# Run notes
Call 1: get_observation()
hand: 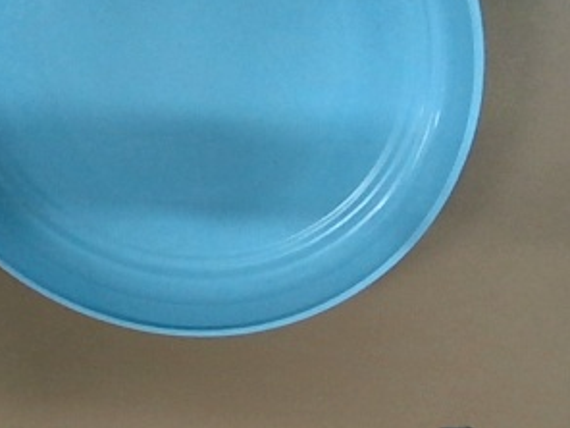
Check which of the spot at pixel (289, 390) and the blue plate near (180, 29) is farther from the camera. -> the spot at pixel (289, 390)
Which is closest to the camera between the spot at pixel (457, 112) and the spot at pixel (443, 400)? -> the spot at pixel (457, 112)
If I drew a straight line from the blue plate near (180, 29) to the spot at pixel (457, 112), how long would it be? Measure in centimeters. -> ~9.5 cm
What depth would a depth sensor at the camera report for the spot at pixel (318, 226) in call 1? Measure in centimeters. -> ~27.4 cm
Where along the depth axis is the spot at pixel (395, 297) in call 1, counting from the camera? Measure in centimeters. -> ~29.5 cm
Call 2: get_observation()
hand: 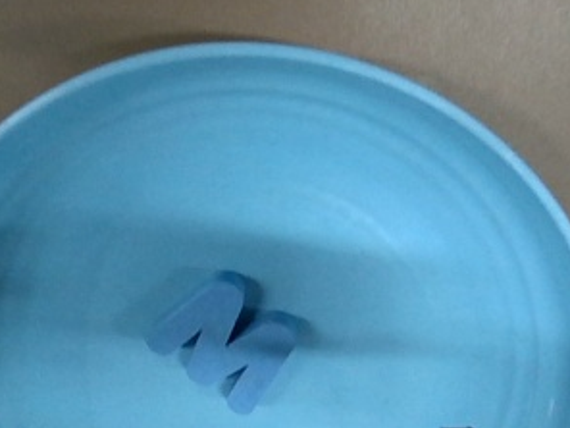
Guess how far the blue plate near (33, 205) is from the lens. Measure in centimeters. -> ~20.5 cm
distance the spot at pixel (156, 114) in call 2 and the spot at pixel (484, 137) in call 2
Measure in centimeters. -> ~8.5 cm
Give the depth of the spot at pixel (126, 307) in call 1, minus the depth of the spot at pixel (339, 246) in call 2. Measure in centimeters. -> 6.9 cm
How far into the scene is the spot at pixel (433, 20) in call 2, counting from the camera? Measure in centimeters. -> ~19.9 cm
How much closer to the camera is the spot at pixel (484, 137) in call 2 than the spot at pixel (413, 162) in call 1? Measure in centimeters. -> 7.1 cm
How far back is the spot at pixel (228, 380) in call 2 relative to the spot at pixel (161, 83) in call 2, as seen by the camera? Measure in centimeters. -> ~3.7 cm
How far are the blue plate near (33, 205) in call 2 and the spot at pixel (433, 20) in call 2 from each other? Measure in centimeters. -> ~12.1 cm
